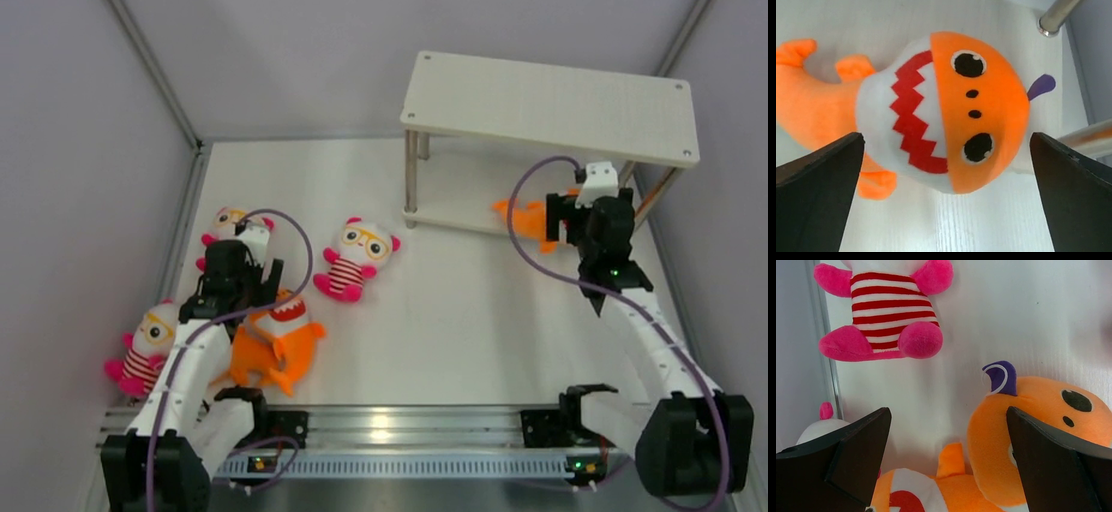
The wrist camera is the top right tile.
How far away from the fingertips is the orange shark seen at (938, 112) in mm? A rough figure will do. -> 22 mm.
